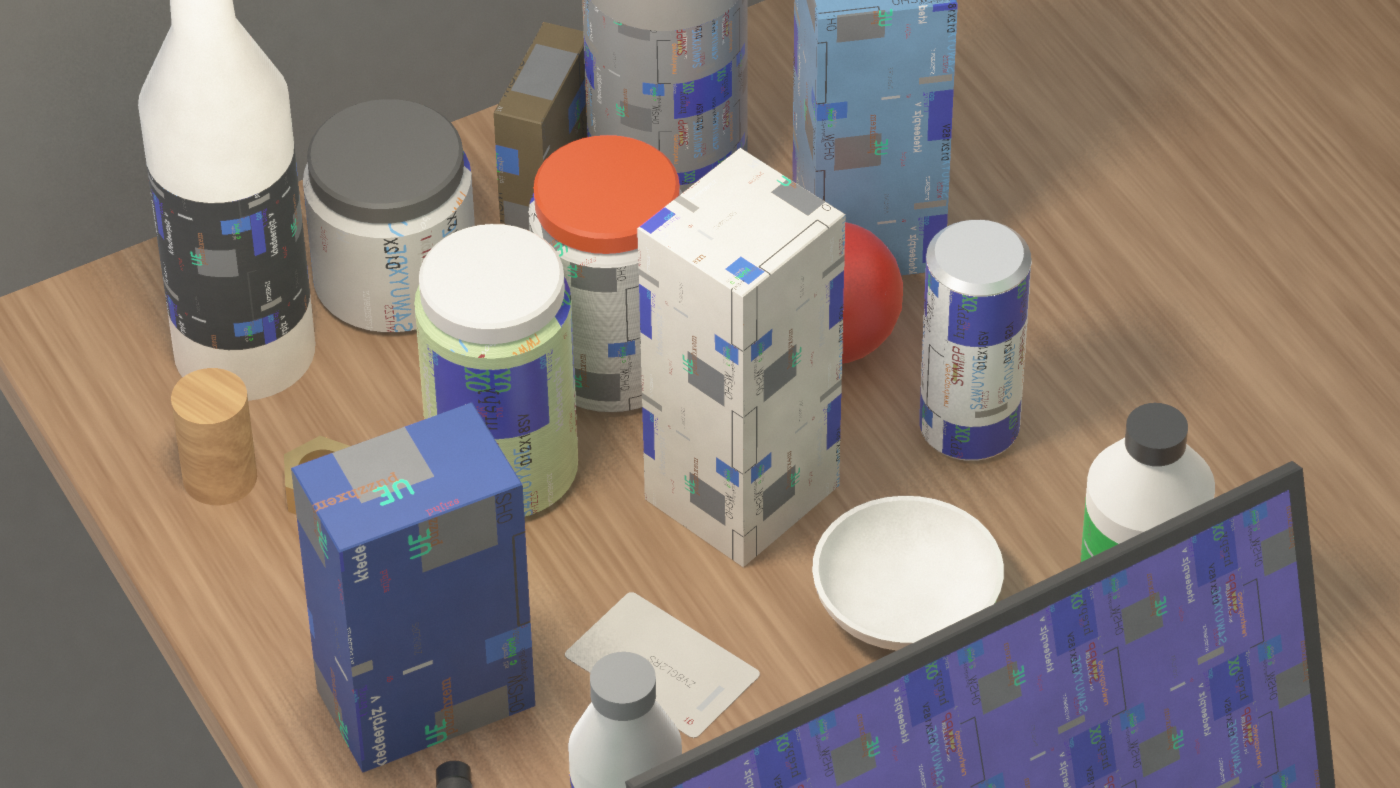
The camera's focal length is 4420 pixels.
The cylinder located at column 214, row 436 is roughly 4 cm across.
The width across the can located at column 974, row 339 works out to 5 cm.
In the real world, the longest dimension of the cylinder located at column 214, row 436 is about 7 cm.
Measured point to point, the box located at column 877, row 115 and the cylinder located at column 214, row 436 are 38 cm apart.
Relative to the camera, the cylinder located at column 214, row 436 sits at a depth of 226 cm.
